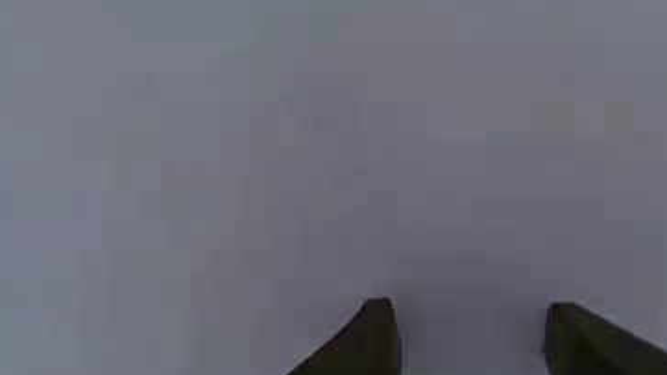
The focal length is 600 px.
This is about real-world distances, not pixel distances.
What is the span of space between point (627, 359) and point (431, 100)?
2.03 inches

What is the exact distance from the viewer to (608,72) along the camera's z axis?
98mm

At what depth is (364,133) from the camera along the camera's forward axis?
102 millimetres

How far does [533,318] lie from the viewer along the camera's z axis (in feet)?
0.32

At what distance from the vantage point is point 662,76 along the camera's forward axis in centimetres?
9.7

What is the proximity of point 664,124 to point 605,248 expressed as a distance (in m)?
0.02

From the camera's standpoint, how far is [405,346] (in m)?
0.10

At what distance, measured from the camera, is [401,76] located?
10.2cm

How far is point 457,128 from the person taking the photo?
0.10m

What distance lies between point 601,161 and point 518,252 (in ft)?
0.07

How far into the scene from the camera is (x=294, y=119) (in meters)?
0.10

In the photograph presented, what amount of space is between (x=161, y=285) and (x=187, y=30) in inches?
1.67

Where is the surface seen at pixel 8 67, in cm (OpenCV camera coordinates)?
(-5.2, -1.9, 10.8)

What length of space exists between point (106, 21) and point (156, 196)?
30mm

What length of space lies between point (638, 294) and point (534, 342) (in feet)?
0.07

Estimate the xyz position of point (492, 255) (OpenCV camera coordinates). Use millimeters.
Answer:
(27, 12, 99)

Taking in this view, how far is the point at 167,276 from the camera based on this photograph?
104mm

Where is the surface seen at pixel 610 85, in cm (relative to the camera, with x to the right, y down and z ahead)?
(4.7, -1.8, 9.8)
